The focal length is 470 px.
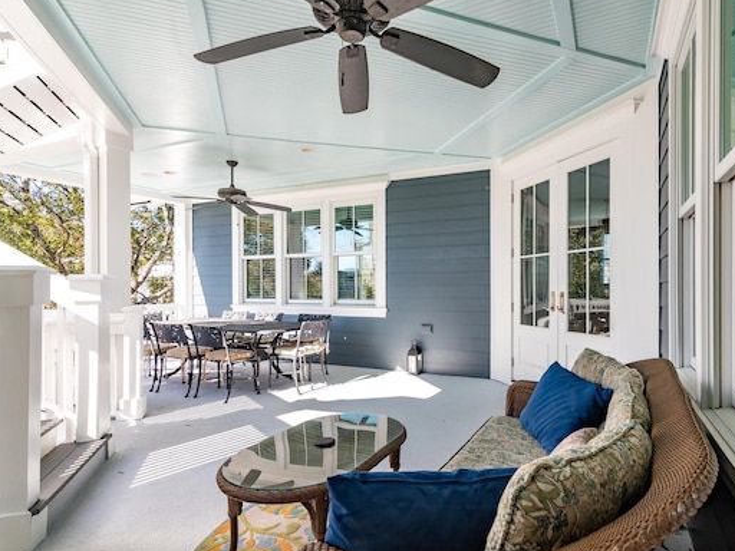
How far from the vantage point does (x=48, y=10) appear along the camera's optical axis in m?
2.78

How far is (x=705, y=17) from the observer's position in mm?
1880

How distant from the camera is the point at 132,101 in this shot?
158 inches

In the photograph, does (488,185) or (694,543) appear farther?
(488,185)

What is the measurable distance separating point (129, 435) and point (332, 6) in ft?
11.9

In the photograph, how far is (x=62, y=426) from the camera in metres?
3.27

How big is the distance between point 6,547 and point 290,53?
3.22m

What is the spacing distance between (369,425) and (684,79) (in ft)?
8.82

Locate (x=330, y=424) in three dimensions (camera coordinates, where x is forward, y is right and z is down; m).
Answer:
(2.71, -0.22, 0.87)

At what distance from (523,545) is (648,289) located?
344 cm

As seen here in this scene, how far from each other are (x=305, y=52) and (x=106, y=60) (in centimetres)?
144

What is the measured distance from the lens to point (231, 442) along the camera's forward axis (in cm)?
366

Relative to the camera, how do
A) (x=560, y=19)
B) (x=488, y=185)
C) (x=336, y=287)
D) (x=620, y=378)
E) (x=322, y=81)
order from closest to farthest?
1. (x=620, y=378)
2. (x=560, y=19)
3. (x=322, y=81)
4. (x=488, y=185)
5. (x=336, y=287)

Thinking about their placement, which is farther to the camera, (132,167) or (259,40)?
(132,167)

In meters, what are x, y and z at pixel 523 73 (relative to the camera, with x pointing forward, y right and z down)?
(3.56, 1.17, -1.52)

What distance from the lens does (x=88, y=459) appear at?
2.91 m

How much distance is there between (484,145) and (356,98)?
310 centimetres

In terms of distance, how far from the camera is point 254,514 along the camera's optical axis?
8.22 feet

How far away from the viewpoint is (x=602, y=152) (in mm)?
4374

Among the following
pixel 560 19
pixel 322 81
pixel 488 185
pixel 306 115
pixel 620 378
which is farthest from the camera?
pixel 488 185

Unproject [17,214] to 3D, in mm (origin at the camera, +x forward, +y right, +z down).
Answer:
(9609, -7213, -1254)

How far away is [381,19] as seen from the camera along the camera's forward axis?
2.03 m

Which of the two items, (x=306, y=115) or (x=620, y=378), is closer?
(x=620, y=378)
